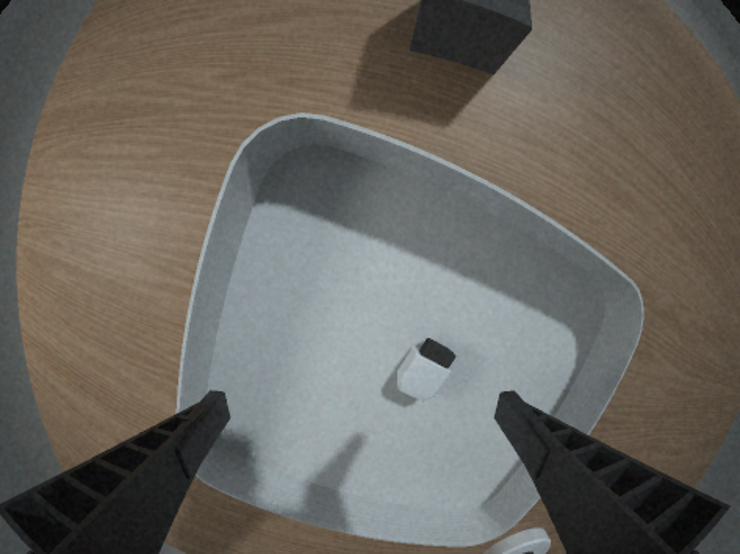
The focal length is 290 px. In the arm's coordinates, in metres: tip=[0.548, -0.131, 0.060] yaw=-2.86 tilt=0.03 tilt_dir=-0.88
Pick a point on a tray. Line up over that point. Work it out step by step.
Tray: pixel (348, 309)
Where the gripper would land: (363, 336)
Offset right in the image ≈ -0.009 m
Offset up in the image ≈ 0.016 m
Image right, in the arm's axes = (cos(yaw), sin(yaw)) = (cos(-2.86), sin(-2.86)) = (-0.961, -0.278)
Image up, in the arm's axes = (-sin(yaw), cos(yaw)) = (0.278, -0.961)
Move = offset right × image right + offset up × image up = -0.009 × (-0.961, -0.278) + 0.016 × (0.278, -0.961) = (0.013, -0.013) m
Target = tip + move = (0.548, -0.131) + (0.013, -0.013) = (0.561, -0.144) m
Distance to move = √(0.013² + (-0.013)²) = 0.018 m
Lined up already (within 0.02 m)? 0.018 < 0.02, so yes
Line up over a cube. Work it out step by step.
Cube: pixel (471, 30)
Where the gripper would land: (363, 336)
Offset right in the image ≈ 0.056 m
Offset up in the image ≈ 0.175 m
Image right, in the arm's axes = (cos(yaw), sin(yaw)) = (cos(-2.86), sin(-2.86)) = (-0.961, -0.278)
Image up, in the arm's axes = (-sin(yaw), cos(yaw)) = (0.278, -0.961)
Move = offset right × image right + offset up × image up = 0.056 × (-0.961, -0.278) + 0.175 × (0.278, -0.961) = (-0.005, -0.184) m
Target = tip + move = (0.548, -0.131) + (-0.005, -0.184) = (0.543, -0.315) m
Distance to move = √((-0.005)² + (-0.184)²) = 0.184 m
Lined up already (within 0.02 m)? 0.184 ≥ 0.02, so no
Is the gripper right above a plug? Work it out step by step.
Plug: pixel (424, 370)
Where the gripper would land: (363, 336)
Offset right in the image ≈ 0.033 m
Offset up in the image ≈ -0.014 m
Image right, in the arm's axes = (cos(yaw), sin(yaw)) = (cos(-2.86), sin(-2.86)) = (-0.961, -0.278)
Image up, in the arm's axes = (-sin(yaw), cos(yaw)) = (0.278, -0.961)
Move = offset right × image right + offset up × image up = 0.033 × (-0.961, -0.278) + (-0.014) × (0.278, -0.961) = (-0.036, 0.004) m
Target = tip + move = (0.548, -0.131) + (-0.036, 0.004) = (0.512, -0.127) m
Distance to move = √((-0.036)² + 0.004²) = 0.036 m
Lined up (within 0.02 m)? 0.036 ≥ 0.02, so no
